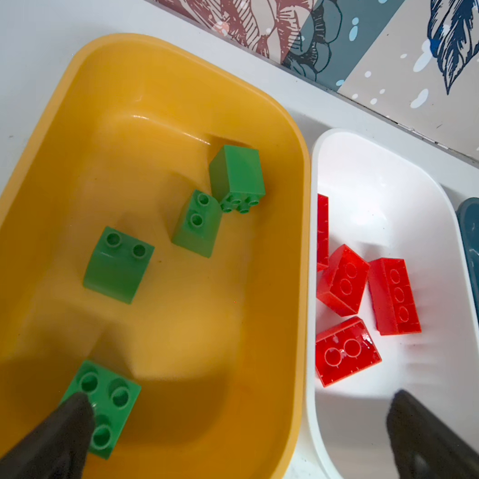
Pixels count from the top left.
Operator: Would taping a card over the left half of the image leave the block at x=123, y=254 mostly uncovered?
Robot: no
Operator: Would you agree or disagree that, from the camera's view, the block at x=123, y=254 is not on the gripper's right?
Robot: agree
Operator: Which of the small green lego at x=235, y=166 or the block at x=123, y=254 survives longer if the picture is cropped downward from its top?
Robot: the block
